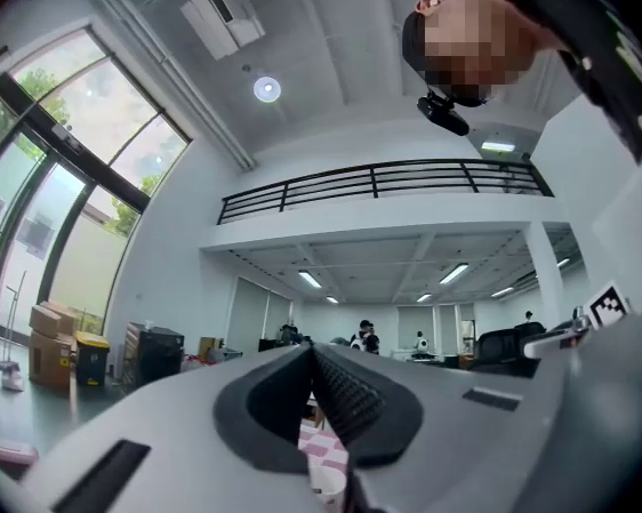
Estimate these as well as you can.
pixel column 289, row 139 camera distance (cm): 340
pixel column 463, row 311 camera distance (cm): 528
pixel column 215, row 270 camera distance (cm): 311
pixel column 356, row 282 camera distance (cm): 454
